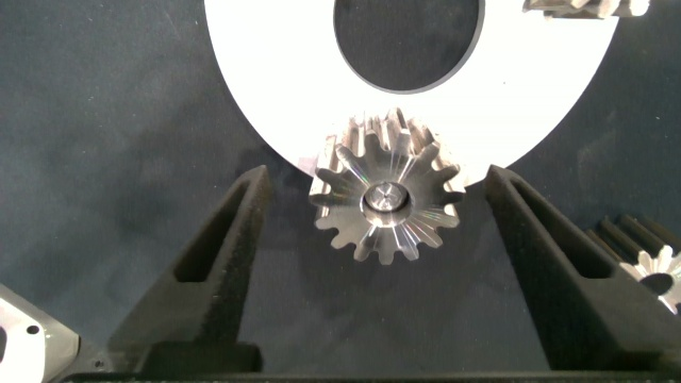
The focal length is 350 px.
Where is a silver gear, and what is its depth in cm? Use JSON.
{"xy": [386, 190], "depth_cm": 11.5}
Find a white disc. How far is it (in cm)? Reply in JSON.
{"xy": [493, 110], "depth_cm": 13.0}
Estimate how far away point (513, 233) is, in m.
0.101
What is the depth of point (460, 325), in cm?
19.0
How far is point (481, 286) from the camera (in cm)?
17.7
